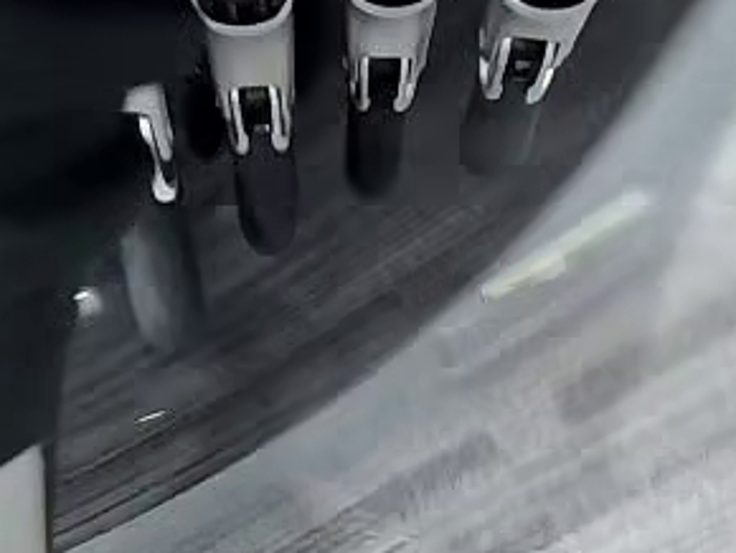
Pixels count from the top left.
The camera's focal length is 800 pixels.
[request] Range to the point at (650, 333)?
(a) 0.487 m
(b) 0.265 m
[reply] (a)
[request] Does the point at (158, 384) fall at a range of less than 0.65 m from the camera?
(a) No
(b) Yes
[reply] (b)
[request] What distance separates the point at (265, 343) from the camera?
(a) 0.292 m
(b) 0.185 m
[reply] (a)
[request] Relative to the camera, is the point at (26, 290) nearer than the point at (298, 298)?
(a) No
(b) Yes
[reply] (b)
